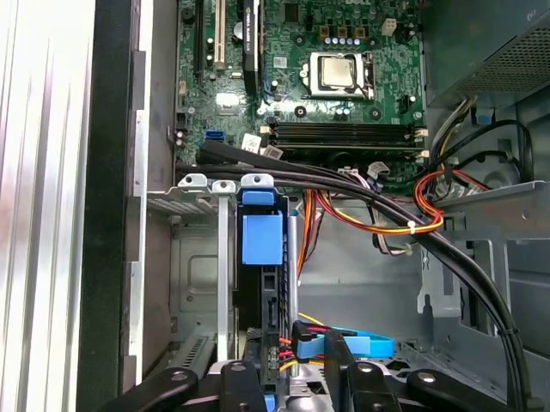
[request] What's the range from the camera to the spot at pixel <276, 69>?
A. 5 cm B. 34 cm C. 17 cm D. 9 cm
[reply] B
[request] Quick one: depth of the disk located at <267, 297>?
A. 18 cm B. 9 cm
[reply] A
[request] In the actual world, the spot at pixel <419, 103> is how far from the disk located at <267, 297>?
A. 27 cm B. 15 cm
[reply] A
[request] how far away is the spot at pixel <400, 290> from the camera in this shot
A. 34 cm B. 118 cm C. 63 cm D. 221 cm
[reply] A
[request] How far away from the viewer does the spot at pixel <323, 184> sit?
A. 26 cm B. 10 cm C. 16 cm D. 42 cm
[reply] A
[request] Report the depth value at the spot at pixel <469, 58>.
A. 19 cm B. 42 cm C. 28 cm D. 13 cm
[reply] C
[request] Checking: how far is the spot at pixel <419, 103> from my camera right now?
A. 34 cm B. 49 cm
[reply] A
